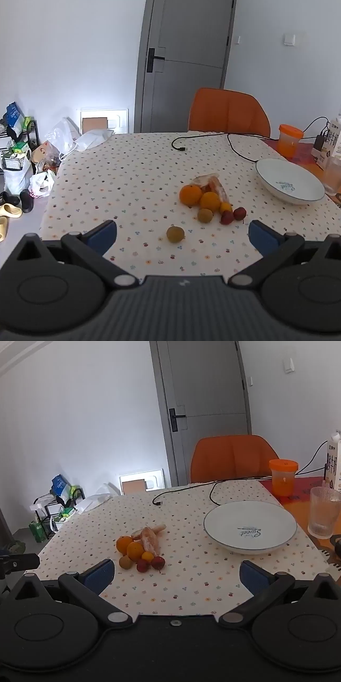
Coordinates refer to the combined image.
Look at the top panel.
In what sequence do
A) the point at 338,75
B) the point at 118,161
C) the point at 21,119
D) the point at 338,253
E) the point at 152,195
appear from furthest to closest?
the point at 21,119
the point at 338,75
the point at 118,161
the point at 152,195
the point at 338,253

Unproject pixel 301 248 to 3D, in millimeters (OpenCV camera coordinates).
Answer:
(61, 37, 74)

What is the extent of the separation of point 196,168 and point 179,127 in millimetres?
1576

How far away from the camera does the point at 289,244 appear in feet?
0.247

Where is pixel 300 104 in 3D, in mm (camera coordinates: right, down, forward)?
(805, -424, 1012)

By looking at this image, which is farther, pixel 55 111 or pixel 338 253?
pixel 55 111

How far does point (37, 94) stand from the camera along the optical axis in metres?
1.471

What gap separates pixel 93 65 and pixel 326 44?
176.9cm

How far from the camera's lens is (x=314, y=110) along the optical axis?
0.907 metres

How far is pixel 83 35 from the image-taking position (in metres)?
1.329

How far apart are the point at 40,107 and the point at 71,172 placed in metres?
1.601

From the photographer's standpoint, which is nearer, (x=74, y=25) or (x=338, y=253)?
(x=338, y=253)

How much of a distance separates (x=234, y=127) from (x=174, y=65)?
1.059 meters

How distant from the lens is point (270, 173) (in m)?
0.499

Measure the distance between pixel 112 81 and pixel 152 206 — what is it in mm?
1616

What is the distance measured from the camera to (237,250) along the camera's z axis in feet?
0.954

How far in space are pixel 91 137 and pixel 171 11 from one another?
5.227ft

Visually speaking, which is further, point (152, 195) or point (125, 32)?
point (125, 32)

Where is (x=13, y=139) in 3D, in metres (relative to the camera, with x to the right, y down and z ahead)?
(-1.460, -0.291, 1.404)

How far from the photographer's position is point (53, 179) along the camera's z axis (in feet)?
4.585

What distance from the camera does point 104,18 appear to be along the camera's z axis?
51.26 inches

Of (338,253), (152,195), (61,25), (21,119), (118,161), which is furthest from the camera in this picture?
(21,119)

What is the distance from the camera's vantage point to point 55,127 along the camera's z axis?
4.889 feet
